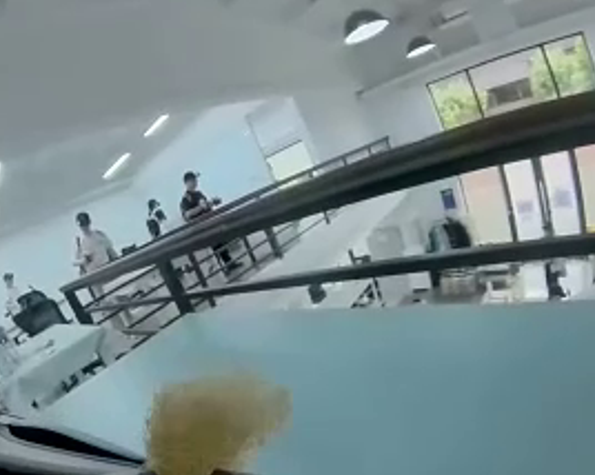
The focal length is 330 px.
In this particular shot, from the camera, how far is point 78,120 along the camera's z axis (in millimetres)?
2689

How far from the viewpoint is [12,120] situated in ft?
7.135

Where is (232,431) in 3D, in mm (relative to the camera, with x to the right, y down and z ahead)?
(-17, 59, 90)

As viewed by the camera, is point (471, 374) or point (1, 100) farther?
point (1, 100)

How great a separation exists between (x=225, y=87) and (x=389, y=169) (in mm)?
4108

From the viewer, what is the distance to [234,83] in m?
4.363

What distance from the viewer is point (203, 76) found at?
394.5 centimetres

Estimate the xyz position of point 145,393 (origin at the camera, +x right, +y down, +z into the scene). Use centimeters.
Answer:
(-31.7, 33.7, 61.2)

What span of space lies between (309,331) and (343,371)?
17.9 cm

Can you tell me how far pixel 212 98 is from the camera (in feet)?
13.286

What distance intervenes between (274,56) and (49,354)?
506.4 centimetres

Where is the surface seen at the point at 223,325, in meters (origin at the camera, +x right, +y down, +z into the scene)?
(-0.201, 0.243, 0.895)

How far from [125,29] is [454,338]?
4047 mm

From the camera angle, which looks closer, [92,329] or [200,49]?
[92,329]

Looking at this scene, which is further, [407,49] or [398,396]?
[407,49]

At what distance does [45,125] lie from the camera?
2.422m

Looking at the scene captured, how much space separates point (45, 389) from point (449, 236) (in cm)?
732.3

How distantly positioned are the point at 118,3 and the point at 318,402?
4.240 m

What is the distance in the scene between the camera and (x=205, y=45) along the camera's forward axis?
3969 millimetres

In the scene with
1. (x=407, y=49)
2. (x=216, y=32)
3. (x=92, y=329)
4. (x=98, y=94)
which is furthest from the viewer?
(x=407, y=49)

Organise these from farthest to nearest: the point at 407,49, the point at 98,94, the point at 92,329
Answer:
1. the point at 407,49
2. the point at 98,94
3. the point at 92,329

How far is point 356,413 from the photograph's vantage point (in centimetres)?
41.7

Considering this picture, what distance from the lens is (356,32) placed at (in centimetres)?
373.7
